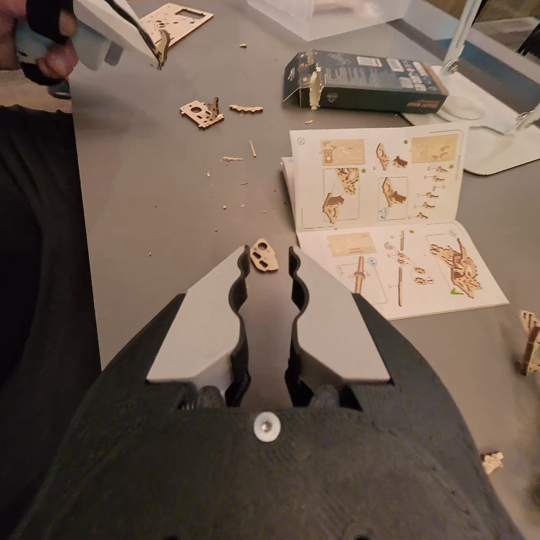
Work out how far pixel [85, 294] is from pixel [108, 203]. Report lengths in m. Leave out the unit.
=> 0.088
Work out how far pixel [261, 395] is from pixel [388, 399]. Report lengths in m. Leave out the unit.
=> 0.107
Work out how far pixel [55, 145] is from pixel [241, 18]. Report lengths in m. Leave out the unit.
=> 0.412
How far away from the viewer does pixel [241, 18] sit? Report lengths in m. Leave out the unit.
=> 0.415
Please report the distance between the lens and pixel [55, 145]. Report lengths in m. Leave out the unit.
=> 0.238
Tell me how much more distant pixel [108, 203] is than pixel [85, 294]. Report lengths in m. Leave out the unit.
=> 0.037
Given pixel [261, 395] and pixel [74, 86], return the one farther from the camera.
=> pixel [74, 86]
